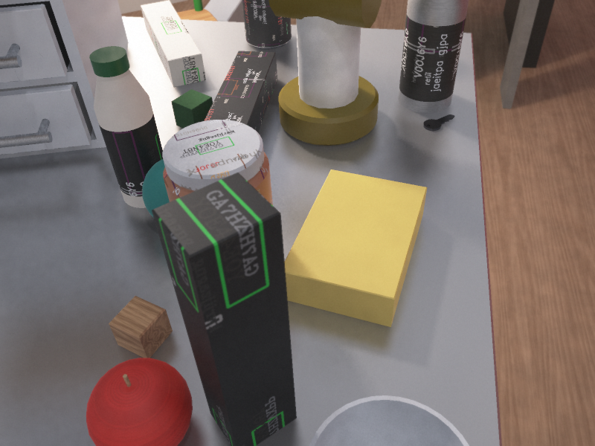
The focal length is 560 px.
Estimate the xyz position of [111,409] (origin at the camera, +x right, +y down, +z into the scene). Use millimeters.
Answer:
(-110, 110, 328)

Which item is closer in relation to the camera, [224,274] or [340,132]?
[224,274]

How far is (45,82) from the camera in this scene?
1.857ft

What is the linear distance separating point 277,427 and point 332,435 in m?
0.042

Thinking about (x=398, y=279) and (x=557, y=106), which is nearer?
(x=398, y=279)

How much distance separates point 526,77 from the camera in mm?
2365

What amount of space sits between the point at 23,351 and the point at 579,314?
1.411 meters

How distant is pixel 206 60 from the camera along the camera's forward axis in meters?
0.771

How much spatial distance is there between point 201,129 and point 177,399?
0.192 meters

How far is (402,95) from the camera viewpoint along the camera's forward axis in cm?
66.0

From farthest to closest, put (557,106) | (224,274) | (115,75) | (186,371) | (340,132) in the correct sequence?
(557,106) > (340,132) > (115,75) > (186,371) > (224,274)

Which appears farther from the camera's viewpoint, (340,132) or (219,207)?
(340,132)

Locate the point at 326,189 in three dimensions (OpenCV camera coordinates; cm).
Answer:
(2.7, -3.0, 50.3)

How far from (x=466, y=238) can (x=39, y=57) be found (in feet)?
1.438

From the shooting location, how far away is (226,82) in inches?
25.52

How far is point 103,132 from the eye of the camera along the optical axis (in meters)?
0.496

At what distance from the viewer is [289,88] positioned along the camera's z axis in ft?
2.095

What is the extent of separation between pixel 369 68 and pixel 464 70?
12.3cm

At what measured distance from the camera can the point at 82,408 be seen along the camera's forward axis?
39.2 centimetres

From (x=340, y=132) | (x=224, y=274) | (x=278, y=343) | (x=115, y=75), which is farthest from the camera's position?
(x=340, y=132)

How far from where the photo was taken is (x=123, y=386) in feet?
1.102

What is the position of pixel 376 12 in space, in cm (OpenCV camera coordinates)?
(8.0, -21.2, 55.9)

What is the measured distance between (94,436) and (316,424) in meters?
0.142
